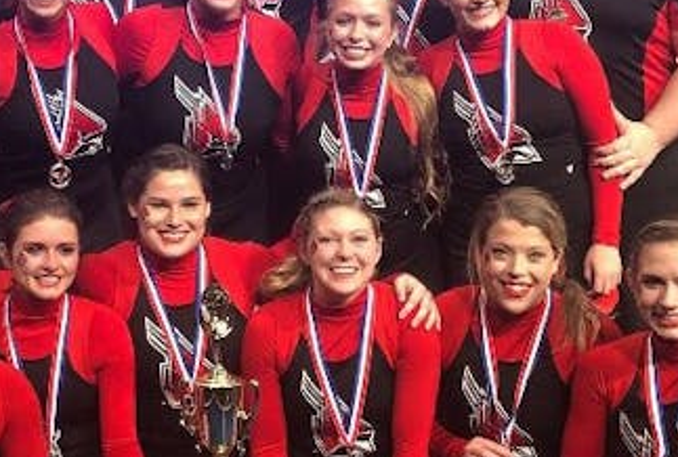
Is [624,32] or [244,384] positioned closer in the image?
[244,384]

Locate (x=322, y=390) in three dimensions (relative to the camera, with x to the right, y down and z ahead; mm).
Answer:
(-37, 352, 3182)

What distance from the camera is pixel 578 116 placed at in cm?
345

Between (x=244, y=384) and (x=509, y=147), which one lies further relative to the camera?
(x=509, y=147)

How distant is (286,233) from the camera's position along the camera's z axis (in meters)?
3.85

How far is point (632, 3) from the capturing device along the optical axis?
140 inches

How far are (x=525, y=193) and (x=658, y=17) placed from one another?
68 centimetres

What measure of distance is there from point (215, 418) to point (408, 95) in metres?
1.08

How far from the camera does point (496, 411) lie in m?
3.24

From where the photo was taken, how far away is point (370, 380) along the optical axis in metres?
3.20

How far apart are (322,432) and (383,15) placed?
954 mm

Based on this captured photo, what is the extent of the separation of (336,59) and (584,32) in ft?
1.98

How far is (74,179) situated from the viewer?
3539 millimetres

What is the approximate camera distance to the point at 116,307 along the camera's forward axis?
324 centimetres

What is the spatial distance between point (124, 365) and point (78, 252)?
301mm

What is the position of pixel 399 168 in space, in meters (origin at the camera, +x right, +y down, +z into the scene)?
(0.14, -0.14, 3.46)

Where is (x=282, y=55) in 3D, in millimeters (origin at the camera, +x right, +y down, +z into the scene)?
(-140, -421, 3615)

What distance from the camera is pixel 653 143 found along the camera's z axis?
3.52 m

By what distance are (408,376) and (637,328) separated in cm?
67

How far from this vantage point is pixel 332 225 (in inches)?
123
